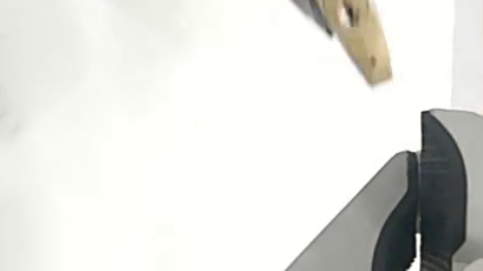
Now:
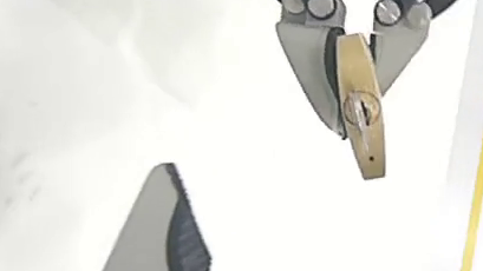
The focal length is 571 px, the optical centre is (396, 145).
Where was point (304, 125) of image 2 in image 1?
[293, 56]
